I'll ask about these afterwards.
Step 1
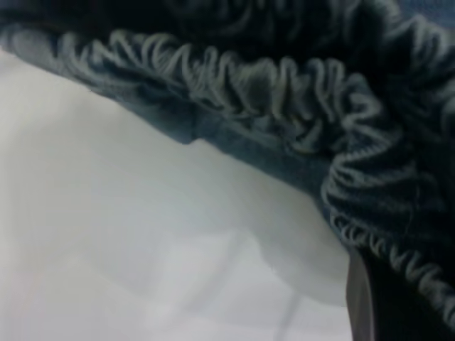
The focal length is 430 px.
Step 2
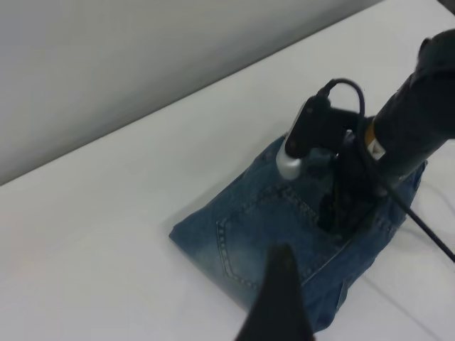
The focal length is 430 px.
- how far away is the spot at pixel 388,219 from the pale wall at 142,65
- 35.8 cm.
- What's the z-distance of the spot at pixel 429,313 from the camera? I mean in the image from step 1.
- 9.8 cm.
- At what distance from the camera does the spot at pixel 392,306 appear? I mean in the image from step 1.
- 9.3 cm.
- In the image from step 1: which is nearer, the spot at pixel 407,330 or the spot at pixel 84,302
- The spot at pixel 407,330.
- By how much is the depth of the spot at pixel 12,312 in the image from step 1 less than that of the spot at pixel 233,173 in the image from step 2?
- 39.1 cm.
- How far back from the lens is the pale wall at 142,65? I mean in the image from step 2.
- 56.9 cm.
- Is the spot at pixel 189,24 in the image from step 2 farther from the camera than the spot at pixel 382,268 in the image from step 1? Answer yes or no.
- Yes.
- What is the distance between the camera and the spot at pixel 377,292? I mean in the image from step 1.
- 9.9 cm.
